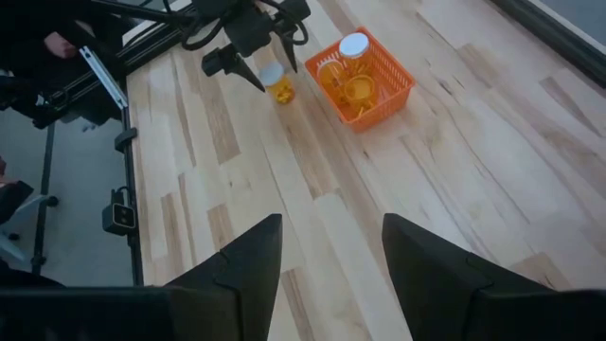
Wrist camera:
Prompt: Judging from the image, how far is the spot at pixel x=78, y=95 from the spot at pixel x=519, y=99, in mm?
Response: 956

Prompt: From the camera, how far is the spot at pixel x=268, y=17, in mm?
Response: 402

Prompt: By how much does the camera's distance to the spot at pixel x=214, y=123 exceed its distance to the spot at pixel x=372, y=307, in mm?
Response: 223

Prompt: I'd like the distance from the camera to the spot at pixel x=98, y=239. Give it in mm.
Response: 1730

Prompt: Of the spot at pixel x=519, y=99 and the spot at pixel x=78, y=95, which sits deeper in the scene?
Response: spot at pixel x=78, y=95

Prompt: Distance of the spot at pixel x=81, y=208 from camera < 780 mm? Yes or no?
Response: no

